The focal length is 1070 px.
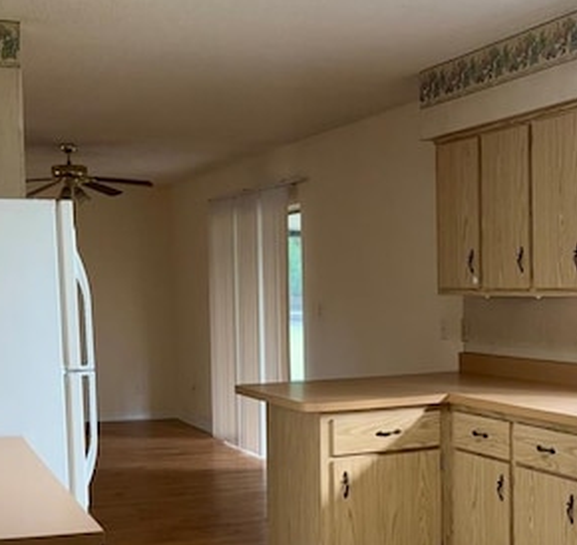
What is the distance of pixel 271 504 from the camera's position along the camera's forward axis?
4.53 metres

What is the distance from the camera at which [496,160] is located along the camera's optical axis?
176 inches

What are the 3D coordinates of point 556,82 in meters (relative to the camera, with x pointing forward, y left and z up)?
(4.14, -1.03, 0.73)

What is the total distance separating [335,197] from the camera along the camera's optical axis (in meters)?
6.65

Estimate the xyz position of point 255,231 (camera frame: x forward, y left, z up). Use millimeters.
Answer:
(8137, 235, 295)

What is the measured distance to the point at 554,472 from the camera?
354cm

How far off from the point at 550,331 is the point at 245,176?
4196mm

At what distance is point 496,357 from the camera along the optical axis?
16.0ft

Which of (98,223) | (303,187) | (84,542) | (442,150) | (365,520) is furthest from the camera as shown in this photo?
(98,223)

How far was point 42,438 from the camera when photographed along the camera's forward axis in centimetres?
370

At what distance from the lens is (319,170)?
6905 mm

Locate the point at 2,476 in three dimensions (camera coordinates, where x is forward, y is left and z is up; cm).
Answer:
(263, 69, -50)

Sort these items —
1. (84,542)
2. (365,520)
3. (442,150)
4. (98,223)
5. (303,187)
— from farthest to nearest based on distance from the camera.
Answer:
1. (98,223)
2. (303,187)
3. (442,150)
4. (365,520)
5. (84,542)

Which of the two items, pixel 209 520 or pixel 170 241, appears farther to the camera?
pixel 170 241

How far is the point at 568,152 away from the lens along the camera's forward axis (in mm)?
4038

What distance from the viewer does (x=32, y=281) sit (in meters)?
3.74

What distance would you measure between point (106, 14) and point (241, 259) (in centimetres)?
434

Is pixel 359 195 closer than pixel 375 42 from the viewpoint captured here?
No

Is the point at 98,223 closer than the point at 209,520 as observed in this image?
No

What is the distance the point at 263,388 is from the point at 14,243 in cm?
127

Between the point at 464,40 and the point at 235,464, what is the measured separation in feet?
13.6

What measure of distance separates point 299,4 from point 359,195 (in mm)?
2413

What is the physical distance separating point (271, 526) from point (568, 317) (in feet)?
5.11
